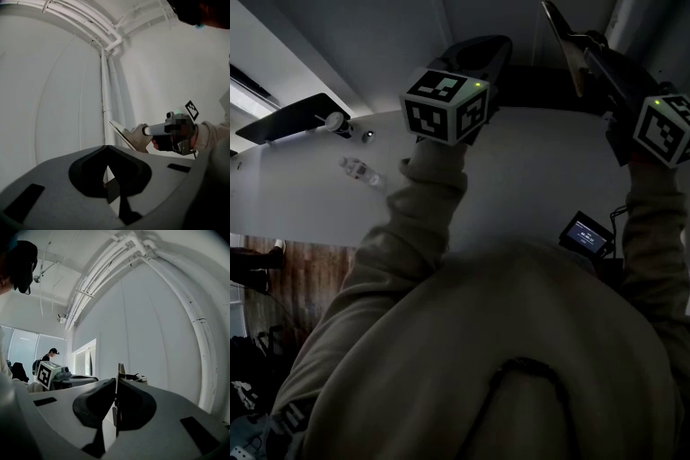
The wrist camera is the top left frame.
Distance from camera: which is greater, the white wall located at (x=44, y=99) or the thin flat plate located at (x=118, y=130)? The white wall
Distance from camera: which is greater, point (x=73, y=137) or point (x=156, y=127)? Point (x=73, y=137)
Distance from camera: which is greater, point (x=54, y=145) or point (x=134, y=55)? Point (x=134, y=55)
